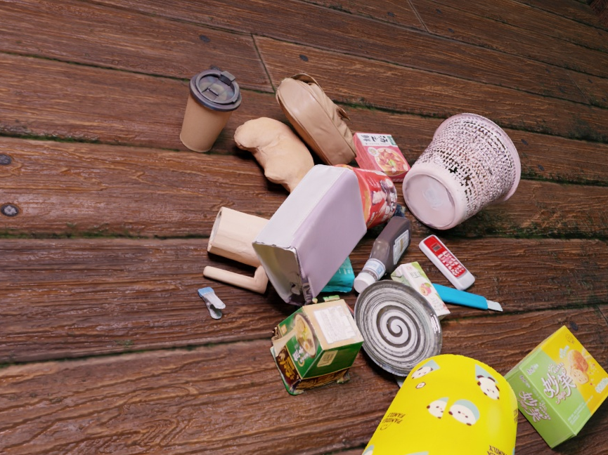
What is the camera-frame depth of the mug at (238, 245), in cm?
106.1
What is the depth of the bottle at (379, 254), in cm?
121.3
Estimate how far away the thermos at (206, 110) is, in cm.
116.3
